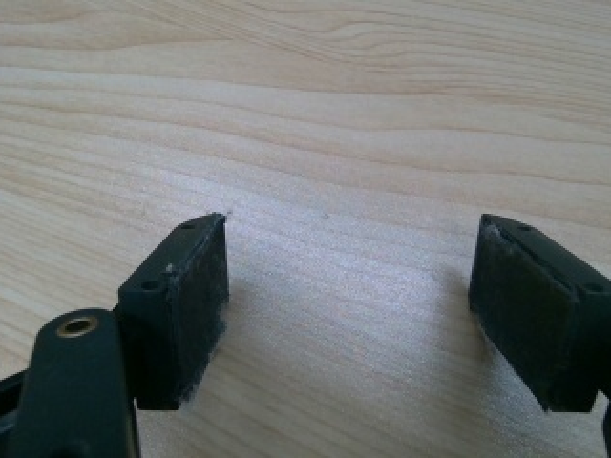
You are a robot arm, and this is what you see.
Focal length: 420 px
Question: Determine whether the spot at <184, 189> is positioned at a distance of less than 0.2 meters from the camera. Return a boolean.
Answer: True

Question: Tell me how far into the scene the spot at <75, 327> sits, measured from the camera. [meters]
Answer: The distance between the lens and the spot at <75, 327> is 0.064 meters.

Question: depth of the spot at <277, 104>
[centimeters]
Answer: From the lens, the spot at <277, 104> is about 14.0 centimeters away.

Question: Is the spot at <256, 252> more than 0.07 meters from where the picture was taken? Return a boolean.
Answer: True

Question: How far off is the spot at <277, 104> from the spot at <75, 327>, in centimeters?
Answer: The distance separating the spot at <75, 327> and the spot at <277, 104> is roughly 9.8 centimeters.

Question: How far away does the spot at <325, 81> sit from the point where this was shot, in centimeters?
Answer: The depth of the spot at <325, 81> is 14.4 centimeters.

